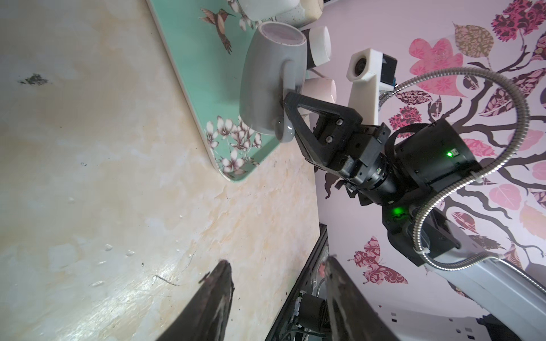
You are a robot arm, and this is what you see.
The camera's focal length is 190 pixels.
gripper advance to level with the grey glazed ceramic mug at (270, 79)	6.2 inches
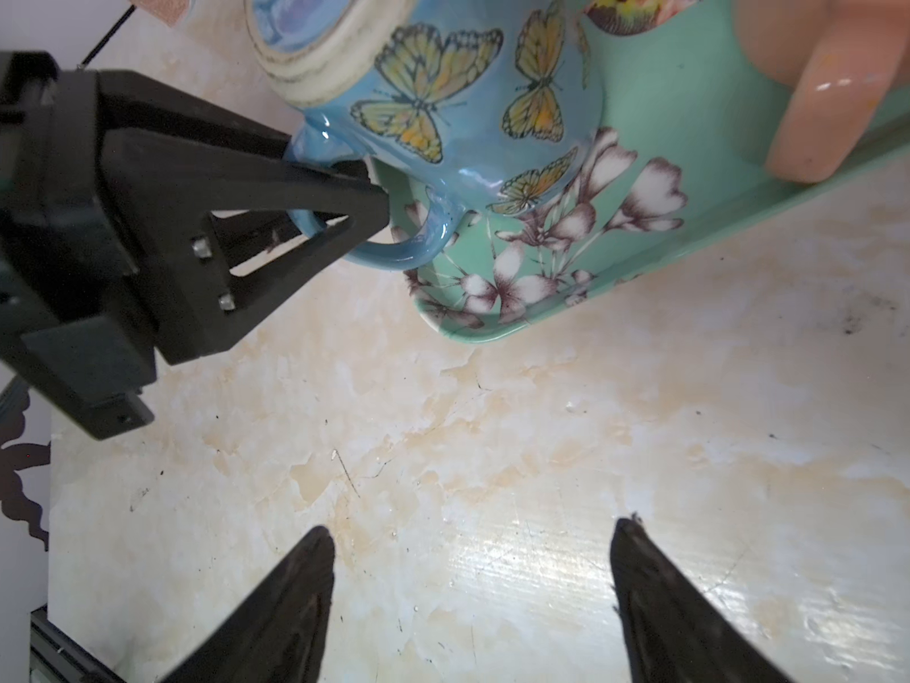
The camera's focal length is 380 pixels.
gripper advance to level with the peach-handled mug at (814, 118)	2.0 inches
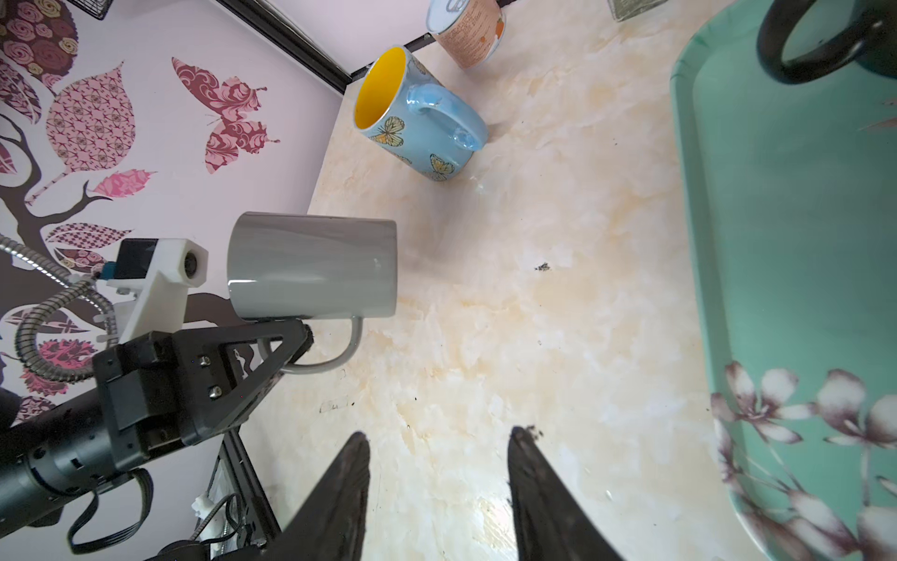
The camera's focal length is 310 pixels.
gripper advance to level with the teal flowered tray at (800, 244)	3.6 inches
